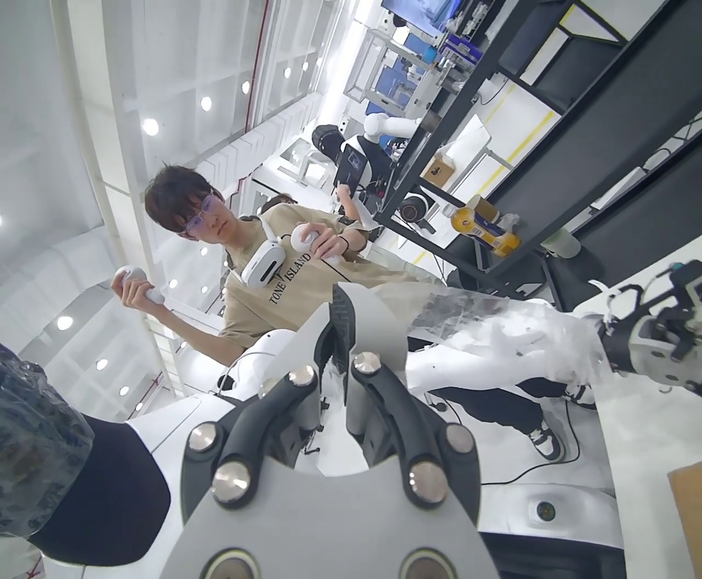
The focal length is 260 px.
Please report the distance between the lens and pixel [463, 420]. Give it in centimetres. 139.6 centimetres
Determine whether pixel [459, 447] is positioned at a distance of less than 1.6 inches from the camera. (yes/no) no
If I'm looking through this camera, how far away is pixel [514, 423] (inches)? 38.0 inches
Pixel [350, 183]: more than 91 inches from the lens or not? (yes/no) no
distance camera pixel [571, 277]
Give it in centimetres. 81.8 centimetres
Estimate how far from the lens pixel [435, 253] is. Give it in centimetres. 69.1 centimetres
